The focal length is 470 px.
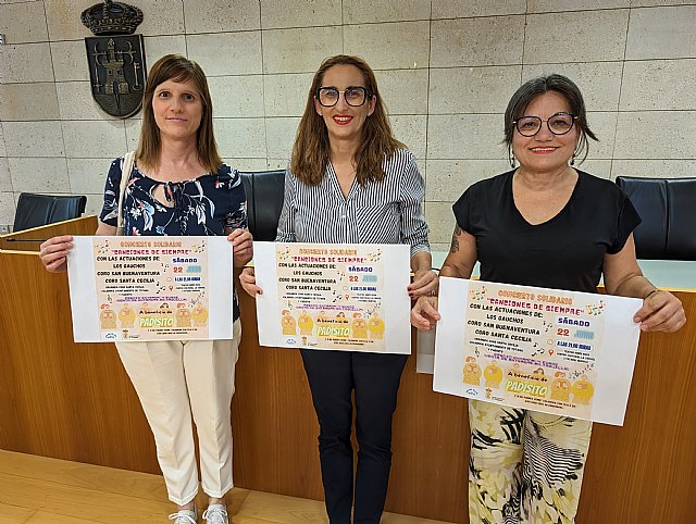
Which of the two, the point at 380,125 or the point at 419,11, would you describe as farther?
the point at 419,11

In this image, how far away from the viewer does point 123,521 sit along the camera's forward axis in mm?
1744

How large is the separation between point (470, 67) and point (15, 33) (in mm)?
3705

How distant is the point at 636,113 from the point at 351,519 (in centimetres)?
308

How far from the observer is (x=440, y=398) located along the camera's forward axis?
157 centimetres

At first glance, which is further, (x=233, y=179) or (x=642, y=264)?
(x=642, y=264)

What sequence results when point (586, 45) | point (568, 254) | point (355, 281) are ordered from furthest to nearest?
point (586, 45)
point (355, 281)
point (568, 254)

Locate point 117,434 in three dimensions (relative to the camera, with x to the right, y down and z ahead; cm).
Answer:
(-94, 71, 192)

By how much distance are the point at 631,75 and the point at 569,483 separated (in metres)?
2.91

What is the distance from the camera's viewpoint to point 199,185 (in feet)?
4.57

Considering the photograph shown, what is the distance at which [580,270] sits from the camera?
3.59 ft

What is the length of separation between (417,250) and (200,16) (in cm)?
314

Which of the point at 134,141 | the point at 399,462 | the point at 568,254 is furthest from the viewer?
the point at 134,141

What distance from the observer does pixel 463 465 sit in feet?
5.29

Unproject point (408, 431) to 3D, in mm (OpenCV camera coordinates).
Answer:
(210, 588, 1630)

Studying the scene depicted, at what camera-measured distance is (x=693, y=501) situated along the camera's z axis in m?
1.44

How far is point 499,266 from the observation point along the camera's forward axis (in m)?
1.16

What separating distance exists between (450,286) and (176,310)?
815 millimetres

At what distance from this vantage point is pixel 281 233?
1.41 meters

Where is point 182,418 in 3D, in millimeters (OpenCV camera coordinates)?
(-552, 520, 1562)

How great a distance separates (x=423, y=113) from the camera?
3.40 meters

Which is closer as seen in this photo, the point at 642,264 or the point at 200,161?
the point at 200,161

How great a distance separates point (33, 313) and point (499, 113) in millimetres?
2995
